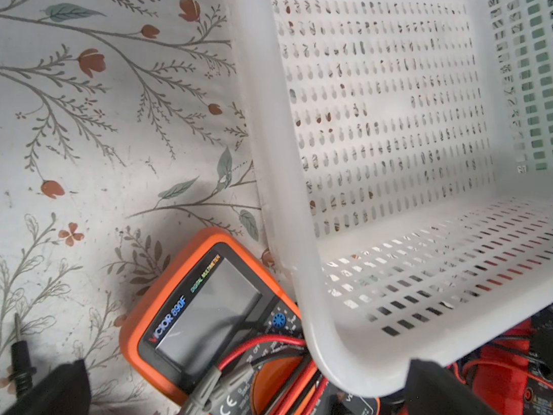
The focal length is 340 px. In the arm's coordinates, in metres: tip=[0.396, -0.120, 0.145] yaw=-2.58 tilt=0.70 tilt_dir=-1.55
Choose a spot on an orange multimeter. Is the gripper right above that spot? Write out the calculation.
Orange multimeter: pixel (214, 330)
Spot straight below the gripper: (174, 311)
Error right in the image ≈ 0.022 m
Error up in the image ≈ -0.012 m
Image right, in the arm's axes = (cos(yaw), sin(yaw)) = (cos(-2.58), sin(-2.58)) = (-0.846, -0.533)
Image up, in the arm's axes = (-sin(yaw), cos(yaw)) = (0.533, -0.846)
Move = error right × image right + error up × image up = 0.022 × (-0.846, -0.533) + (-0.012) × (0.533, -0.846) = (-0.025, -0.002) m
Goal = tip + move = (0.396, -0.120) + (-0.025, -0.002) = (0.371, -0.122) m
Length of the move = √((-0.025)² + (-0.002)²) = 0.025 m
Lined up (within 0.02 m)? 0.025 ≥ 0.02, so no
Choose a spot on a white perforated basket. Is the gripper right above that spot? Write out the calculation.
White perforated basket: pixel (414, 119)
Spot straight below the gripper: (174, 311)
Error right in the image ≈ 0.218 m
Error up in the image ≈ 0.130 m
Image right, in the arm's axes = (cos(yaw), sin(yaw)) = (cos(-2.58), sin(-2.58)) = (-0.846, -0.533)
Image up, in the arm's axes = (-sin(yaw), cos(yaw)) = (0.533, -0.846)
Move = error right × image right + error up × image up = 0.218 × (-0.846, -0.533) + 0.130 × (0.533, -0.846) = (-0.115, -0.226) m
Goal = tip + move = (0.396, -0.120) + (-0.115, -0.226) = (0.281, -0.346) m
Length of the move = √((-0.115)² + (-0.226)²) = 0.254 m
Lined up (within 0.02 m)? 0.254 ≥ 0.02, so no
